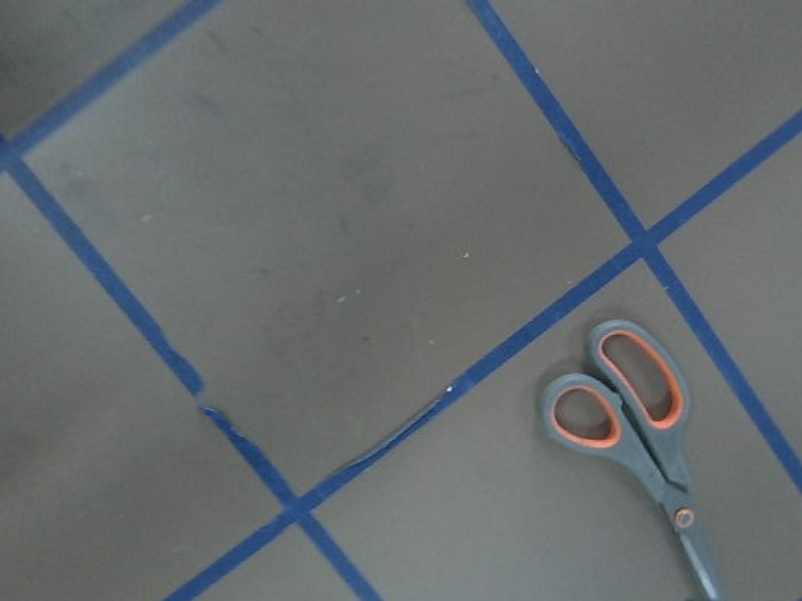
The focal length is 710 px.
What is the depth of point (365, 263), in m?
0.378
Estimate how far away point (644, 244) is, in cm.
38.7
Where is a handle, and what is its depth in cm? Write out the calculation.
Pixel: (662, 432)
Endpoints: (630, 413), (684, 379)
Size in pixels = √((684 - 630)² + (413 - 379)²) = 64 px
True size ≈ 3.6 cm
Depth = focal length × true size / size in pixels = 710 × 3.6 / 64 = 39.9 cm
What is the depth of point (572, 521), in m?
0.406
